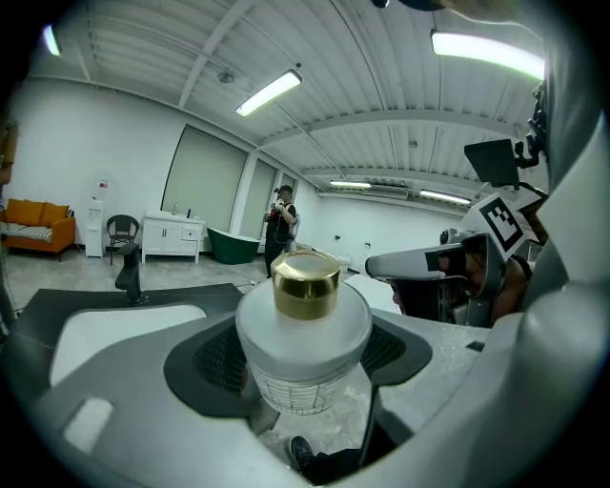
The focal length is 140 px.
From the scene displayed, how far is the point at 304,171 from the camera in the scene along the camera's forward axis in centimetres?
426.4

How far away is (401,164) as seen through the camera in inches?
99.78

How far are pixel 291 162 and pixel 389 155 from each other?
2.585 metres

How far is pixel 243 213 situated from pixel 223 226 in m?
0.615

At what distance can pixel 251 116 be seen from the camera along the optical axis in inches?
83.13

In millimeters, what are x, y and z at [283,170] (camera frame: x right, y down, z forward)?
(-623, -2144, 4031)

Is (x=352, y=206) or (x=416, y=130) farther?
(x=352, y=206)

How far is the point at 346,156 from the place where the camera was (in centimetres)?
299.0

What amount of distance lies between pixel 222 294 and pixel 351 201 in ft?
17.128

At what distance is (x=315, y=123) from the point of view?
2.067m

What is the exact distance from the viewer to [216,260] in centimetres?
279.6

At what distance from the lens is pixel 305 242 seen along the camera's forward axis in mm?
5703

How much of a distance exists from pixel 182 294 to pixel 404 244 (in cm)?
503.4

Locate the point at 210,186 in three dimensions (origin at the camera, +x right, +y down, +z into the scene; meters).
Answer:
(-2.032, -1.200, 2.685)

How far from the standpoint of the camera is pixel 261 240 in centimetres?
412.4

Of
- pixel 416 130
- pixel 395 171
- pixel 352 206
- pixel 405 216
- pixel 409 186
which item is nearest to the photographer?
pixel 416 130

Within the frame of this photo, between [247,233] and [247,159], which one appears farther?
[247,233]
